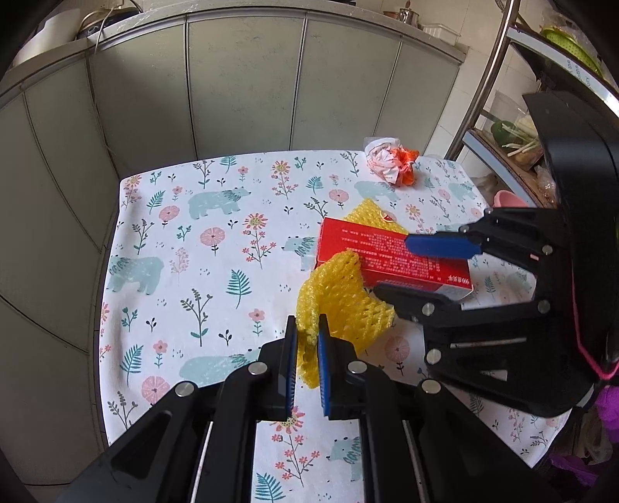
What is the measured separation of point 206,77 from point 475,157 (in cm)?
116.0

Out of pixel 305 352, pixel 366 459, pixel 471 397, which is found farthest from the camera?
pixel 471 397

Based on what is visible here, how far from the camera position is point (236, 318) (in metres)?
0.165

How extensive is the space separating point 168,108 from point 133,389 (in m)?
0.903

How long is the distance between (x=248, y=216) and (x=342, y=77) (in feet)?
2.814

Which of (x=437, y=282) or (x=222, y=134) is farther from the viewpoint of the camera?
(x=222, y=134)

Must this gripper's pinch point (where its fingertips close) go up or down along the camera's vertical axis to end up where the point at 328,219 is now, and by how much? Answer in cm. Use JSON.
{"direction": "up", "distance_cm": 6.9}

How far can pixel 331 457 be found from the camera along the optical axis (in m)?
0.117

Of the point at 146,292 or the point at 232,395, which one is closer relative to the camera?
the point at 232,395

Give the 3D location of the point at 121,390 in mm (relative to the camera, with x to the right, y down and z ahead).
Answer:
(-132, 91, 112)

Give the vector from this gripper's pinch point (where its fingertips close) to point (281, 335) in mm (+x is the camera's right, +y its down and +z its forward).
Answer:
(-18, 16, 32)

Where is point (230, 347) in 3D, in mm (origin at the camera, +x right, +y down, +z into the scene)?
(-53, 58, 153)

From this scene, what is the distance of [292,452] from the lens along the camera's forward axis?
4.61 inches

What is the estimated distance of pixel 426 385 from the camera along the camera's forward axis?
0.215 feet

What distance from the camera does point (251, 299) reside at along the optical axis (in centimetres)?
17.5

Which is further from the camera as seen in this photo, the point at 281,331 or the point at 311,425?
the point at 281,331

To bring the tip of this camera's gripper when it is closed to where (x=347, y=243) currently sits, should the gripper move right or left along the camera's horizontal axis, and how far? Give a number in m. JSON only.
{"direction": "right", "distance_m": 0.029}

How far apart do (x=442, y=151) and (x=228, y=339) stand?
1322 millimetres

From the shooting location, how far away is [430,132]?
1.018m

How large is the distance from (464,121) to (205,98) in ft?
2.795

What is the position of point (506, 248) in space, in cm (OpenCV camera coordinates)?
(12.7, -1.0, 11.3)

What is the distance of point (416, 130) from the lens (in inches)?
39.39

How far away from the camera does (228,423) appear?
52 mm

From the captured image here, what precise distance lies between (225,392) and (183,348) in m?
0.103

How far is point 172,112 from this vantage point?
0.637 m

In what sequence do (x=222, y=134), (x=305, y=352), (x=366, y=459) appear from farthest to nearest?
(x=222, y=134) > (x=305, y=352) > (x=366, y=459)

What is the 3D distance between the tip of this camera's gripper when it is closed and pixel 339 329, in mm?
19
